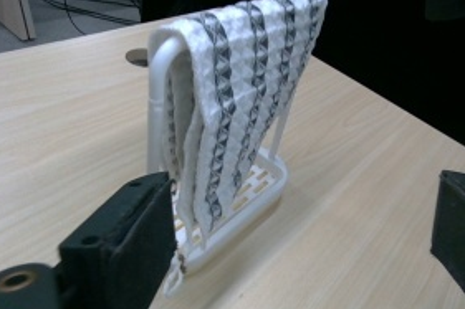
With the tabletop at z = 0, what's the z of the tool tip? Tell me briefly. The tool tip's height over the tabletop is 19.2 centimeters.
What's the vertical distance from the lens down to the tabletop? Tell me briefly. The lens's height over the tabletop is 27.1 centimeters.
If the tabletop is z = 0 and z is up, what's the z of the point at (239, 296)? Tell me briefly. The point at (239, 296) is 0.0 centimeters above the tabletop.
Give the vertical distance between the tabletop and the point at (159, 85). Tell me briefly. Relative to the tabletop, the height of the point at (159, 85) is 17.3 centimeters.
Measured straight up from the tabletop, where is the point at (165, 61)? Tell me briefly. The point at (165, 61) is 18.4 centimeters above the tabletop.
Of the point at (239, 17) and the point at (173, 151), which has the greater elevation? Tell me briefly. Of the point at (239, 17) and the point at (173, 151), the point at (239, 17) is higher.
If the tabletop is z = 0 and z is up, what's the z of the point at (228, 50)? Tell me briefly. Measured up from the tabletop, the point at (228, 50) is at 18.6 centimeters.
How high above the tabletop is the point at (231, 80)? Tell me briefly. The point at (231, 80) is 17.0 centimeters above the tabletop.
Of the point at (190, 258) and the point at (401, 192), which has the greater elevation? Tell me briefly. Of the point at (190, 258) and the point at (401, 192), the point at (190, 258) is higher.
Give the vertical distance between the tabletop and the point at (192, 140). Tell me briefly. Measured up from the tabletop, the point at (192, 140) is at 14.3 centimeters.
